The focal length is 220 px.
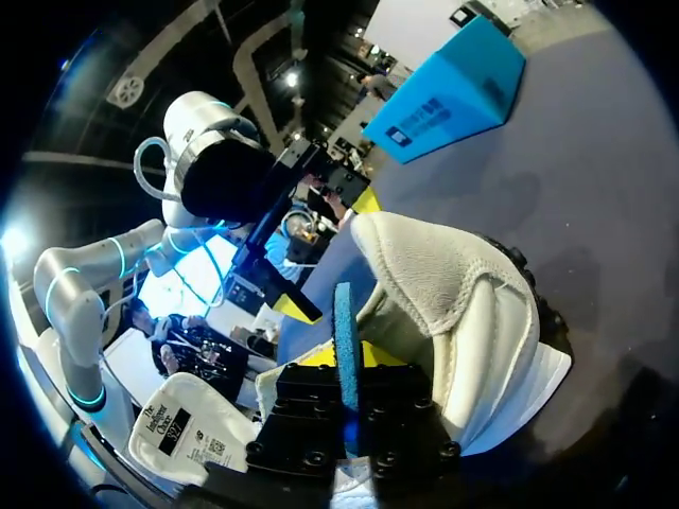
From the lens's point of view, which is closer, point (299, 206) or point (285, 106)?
point (299, 206)

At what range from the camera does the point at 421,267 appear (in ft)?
0.221

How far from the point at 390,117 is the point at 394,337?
44.3 cm

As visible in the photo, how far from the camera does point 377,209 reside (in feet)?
0.485

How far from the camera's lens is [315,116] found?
6.156 m

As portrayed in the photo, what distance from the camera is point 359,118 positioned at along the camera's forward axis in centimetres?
608.1

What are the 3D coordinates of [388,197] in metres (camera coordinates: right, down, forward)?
(0.082, -0.149, 0.509)

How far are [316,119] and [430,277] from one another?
7822 mm

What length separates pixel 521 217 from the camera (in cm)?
15.0

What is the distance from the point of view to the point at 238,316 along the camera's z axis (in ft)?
14.193

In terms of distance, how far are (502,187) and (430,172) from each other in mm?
206

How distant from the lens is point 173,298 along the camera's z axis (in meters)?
1.351

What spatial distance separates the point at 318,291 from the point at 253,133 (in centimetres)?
43.7

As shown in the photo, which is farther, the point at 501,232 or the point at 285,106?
the point at 285,106

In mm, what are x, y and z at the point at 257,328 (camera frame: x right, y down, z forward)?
(-1901, 1323, 3953)

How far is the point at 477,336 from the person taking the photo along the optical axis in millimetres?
62

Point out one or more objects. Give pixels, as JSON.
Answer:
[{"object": "upright blue insole", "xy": [345, 340]}]

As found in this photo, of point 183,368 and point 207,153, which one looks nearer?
point 207,153
